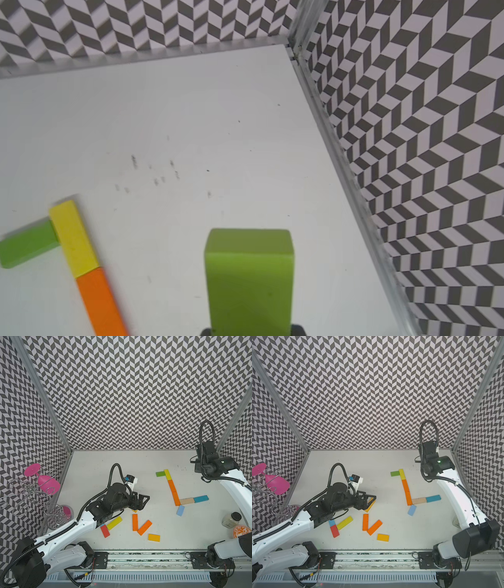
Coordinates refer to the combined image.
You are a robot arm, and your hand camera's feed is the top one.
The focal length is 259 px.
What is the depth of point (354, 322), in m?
0.382
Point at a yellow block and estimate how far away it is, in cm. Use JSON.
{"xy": [74, 237], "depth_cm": 32.4}
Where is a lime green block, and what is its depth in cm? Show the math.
Position in the image: (250, 282)
Edge pixels: (211, 323), (291, 323)
Size in the image = 291 - 211 = 80 px
True size ~ 2.4 cm
Distance = focal length * true size / size in the image = 259 * 2.4 / 80 = 7.8 cm
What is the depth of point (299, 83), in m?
0.503
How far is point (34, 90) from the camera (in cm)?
38.4
